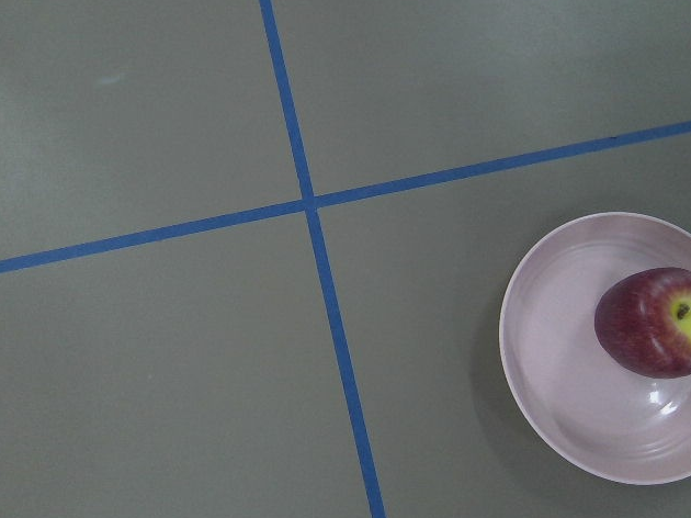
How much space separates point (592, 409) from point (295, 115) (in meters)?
0.330

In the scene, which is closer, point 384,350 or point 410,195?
point 384,350

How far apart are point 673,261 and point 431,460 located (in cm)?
24.7

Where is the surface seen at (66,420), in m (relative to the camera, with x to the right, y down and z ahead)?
(-0.206, 0.119, 0.374)

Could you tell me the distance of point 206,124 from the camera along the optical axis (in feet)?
1.396

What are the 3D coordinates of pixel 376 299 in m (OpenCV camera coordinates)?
(0.025, 0.032, 0.400)

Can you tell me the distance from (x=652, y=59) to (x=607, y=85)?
0.051 metres

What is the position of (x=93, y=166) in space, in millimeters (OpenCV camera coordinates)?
(-205, -75, 415)

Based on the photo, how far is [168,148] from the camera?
420 mm

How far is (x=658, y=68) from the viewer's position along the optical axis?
1.473ft

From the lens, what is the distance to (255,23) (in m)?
0.447

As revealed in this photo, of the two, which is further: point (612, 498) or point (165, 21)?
point (165, 21)

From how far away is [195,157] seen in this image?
16.51 inches

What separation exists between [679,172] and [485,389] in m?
0.250

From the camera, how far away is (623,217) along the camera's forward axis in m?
0.394

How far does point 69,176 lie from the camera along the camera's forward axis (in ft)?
1.355

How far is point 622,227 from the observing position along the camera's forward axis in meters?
0.399

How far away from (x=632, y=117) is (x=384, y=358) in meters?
0.298

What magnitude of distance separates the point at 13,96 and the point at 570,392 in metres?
0.509

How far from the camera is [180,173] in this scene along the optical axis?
16.38 inches
